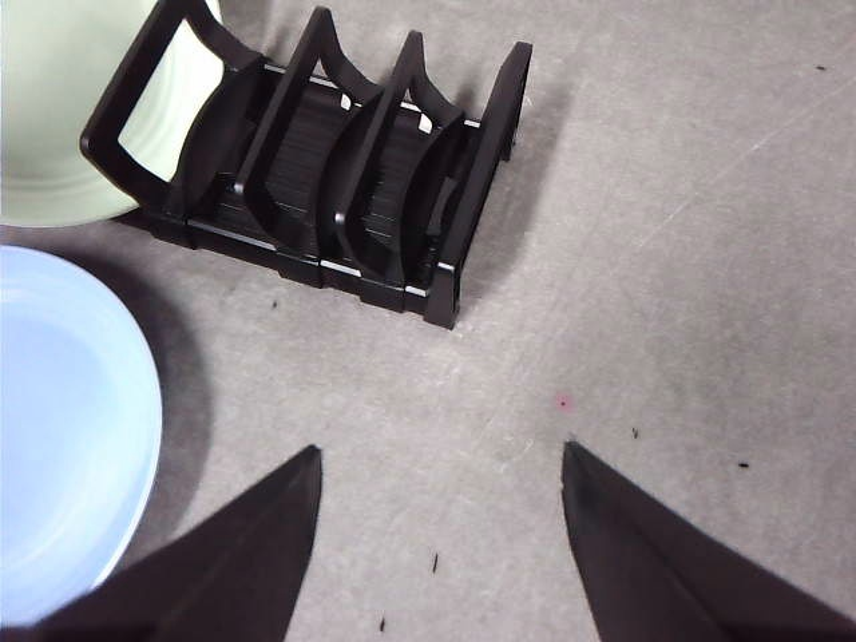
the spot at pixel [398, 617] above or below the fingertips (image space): below
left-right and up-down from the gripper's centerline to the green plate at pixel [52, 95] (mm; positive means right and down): (-206, -67)
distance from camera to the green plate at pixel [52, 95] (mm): 322
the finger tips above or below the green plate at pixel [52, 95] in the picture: below
